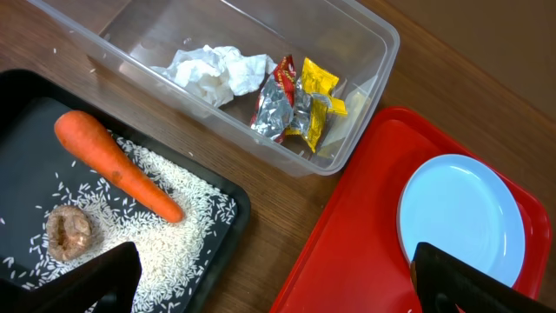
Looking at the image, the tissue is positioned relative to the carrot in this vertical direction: up.
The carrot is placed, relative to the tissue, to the left in this shot.
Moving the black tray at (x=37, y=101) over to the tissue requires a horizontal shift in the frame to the right.
